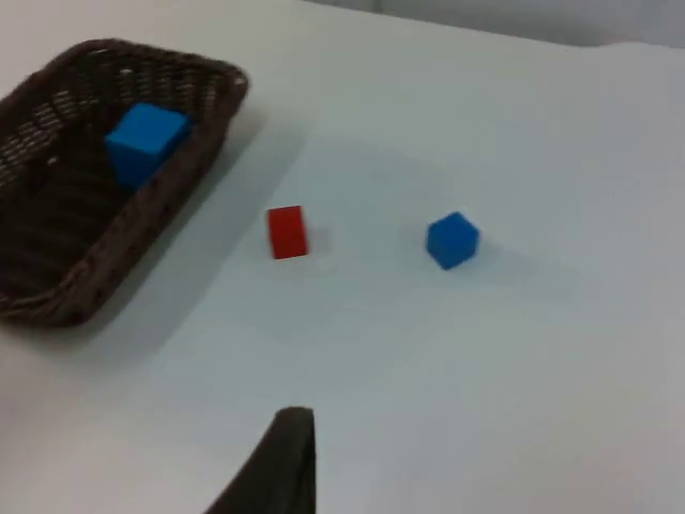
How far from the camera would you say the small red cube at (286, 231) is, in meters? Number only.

0.505

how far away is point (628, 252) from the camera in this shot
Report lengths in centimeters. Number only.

50.5

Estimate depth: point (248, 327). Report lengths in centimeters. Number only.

48.3

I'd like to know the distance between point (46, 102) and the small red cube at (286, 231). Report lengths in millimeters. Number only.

271

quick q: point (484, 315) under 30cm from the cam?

no

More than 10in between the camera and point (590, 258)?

yes

